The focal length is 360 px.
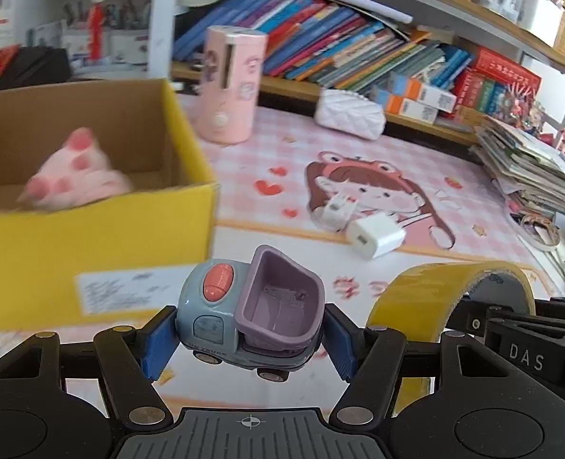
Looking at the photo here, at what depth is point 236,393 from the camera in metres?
0.23

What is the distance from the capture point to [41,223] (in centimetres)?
16.3

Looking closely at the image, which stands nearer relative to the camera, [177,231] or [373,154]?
[177,231]

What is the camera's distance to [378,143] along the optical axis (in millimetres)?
644

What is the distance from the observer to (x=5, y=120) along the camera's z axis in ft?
0.92

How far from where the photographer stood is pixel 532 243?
489 mm

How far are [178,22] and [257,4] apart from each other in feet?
0.54

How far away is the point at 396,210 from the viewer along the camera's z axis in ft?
1.51

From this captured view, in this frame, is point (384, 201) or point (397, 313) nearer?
point (397, 313)

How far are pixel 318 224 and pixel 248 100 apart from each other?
8.26 inches

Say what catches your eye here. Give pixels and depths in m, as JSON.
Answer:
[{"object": "pink plush toy", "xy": [79, 174], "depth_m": 0.268}, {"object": "yellow cardboard box", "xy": [13, 259], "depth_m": 0.169}, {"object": "table mat", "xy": [464, 250], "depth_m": 0.428}, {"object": "small toy truck", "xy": [251, 317], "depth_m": 0.118}]

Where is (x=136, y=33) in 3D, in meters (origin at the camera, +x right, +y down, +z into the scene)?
(-0.336, -0.467, 0.695)

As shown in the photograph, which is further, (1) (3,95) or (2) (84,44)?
(2) (84,44)

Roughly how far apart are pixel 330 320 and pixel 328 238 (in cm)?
26.6

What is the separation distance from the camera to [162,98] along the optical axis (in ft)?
1.14

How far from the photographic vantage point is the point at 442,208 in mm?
504

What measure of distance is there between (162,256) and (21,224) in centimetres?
9.2

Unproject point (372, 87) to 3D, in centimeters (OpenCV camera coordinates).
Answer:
(19.8, -30.2, 70.4)
